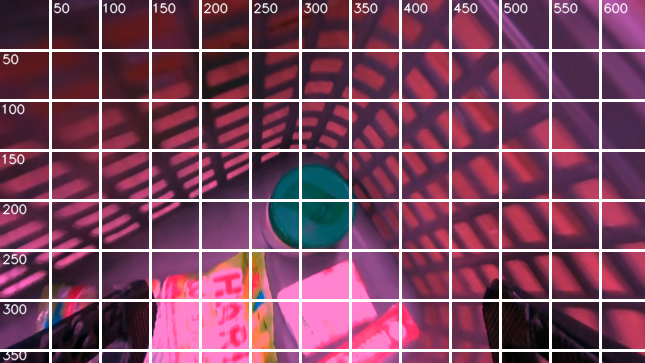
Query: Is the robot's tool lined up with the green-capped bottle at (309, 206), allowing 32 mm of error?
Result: No
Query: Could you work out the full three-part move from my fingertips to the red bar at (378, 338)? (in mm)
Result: The fingertips need to go 51 mm to the right, 191 mm down and 138 mm forward.
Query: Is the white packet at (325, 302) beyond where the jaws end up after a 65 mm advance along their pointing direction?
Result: Yes
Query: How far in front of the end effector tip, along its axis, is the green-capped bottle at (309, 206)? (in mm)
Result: Around 148 mm forward.
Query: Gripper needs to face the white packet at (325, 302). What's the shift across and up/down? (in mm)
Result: The offset is 1 mm to the right and 151 mm down.
